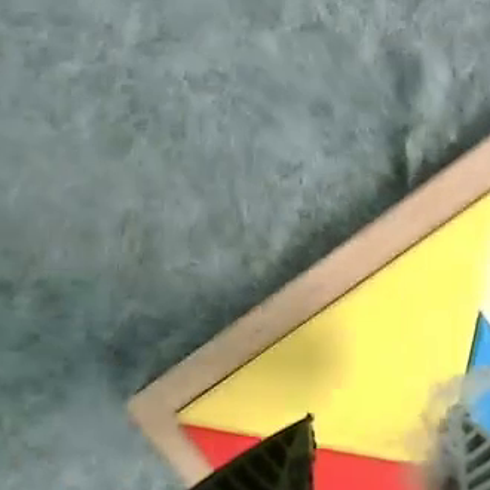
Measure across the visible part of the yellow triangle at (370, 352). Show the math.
Real size ≈ 3.6 cm
Edges: (335, 302), (420, 422)
Size in pixels = √((420 − 335)² + (422 − 302)²) = 147 px
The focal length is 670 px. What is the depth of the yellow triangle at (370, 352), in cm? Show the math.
Depth = focal length × real size / size in pixels = 670 × 3.6 / 147 = 16.4 cm
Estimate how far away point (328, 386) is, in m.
0.164
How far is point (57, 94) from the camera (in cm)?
16.0
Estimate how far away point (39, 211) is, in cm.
16.9
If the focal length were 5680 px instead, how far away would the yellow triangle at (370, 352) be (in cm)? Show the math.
Depth = focal length × real size / size in pixels = 5680 × 3.6 / 147 = 139.1 cm
